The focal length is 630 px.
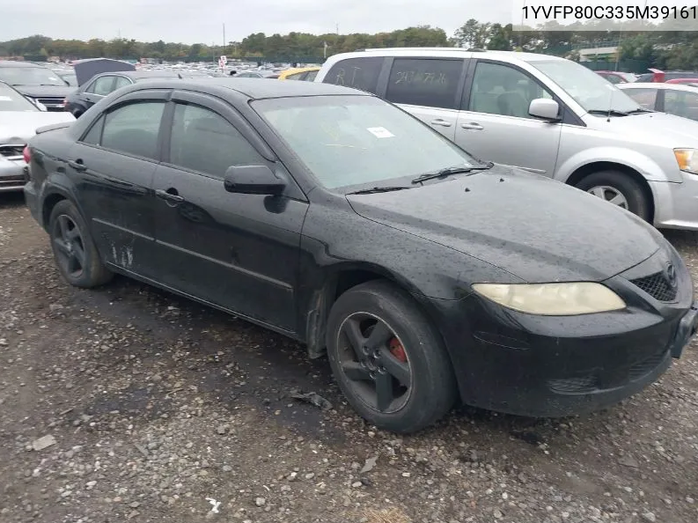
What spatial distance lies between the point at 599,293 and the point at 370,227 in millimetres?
1043

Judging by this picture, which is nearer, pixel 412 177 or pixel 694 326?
pixel 694 326

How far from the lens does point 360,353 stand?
3035mm

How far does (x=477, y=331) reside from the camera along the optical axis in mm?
2599

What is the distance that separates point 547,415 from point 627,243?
93cm

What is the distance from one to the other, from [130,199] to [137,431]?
5.17ft

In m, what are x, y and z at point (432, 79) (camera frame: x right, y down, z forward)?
(0.90, -1.95, 6.80)

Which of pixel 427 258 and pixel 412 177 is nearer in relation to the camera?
pixel 427 258

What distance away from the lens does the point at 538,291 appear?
2.57 meters

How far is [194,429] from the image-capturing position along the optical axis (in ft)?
10.0

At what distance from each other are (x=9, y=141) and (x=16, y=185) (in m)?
0.51

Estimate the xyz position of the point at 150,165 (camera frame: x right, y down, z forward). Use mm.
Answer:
(-1235, -593, 3916)

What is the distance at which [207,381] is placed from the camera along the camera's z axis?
3495 millimetres

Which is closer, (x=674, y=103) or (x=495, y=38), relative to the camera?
(x=674, y=103)

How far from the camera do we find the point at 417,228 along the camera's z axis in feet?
9.46

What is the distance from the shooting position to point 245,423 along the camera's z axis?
10.2 ft

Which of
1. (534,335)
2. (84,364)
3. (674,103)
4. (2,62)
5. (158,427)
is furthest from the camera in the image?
(2,62)

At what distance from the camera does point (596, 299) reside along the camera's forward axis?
2611mm

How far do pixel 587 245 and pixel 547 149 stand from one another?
137 inches

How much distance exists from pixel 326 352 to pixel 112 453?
118cm

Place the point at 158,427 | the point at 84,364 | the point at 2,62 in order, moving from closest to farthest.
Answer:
the point at 158,427 → the point at 84,364 → the point at 2,62

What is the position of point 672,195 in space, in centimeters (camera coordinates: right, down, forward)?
(283, -57, 555)

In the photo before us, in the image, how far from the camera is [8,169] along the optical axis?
7.04 metres
